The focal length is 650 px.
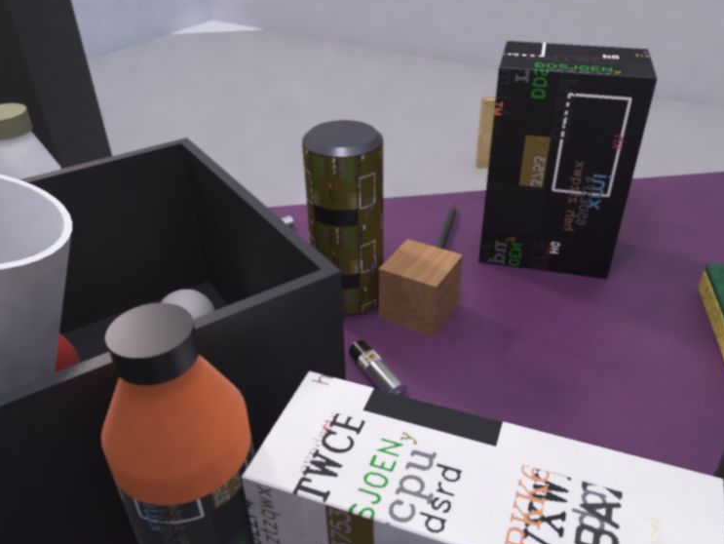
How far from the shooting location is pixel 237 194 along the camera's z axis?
1.265 feet

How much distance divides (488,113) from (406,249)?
2.327m

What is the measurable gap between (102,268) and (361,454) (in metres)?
0.280

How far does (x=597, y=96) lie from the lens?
0.433 metres

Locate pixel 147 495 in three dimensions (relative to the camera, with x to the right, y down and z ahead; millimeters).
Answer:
(-79, 83, 240)

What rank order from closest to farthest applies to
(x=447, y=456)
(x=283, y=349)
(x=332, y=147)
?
1. (x=447, y=456)
2. (x=283, y=349)
3. (x=332, y=147)

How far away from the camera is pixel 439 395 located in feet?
1.350

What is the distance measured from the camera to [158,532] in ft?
0.831

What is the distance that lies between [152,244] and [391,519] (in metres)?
0.307

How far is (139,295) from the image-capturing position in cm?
48.5

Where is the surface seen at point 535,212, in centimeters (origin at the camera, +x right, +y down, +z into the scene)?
(13.3, -4.6, 49.3)

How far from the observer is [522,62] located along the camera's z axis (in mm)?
446

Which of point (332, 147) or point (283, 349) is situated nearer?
point (283, 349)

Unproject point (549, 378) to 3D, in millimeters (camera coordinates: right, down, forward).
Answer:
(123, 70, 421)

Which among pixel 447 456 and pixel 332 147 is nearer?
pixel 447 456

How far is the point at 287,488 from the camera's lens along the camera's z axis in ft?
0.808

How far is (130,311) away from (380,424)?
0.363 ft

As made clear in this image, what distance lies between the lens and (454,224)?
58.3 centimetres

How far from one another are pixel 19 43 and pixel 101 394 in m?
1.344

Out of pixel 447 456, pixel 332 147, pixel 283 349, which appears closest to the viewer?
pixel 447 456

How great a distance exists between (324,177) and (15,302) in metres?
0.197

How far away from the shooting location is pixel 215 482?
0.804ft
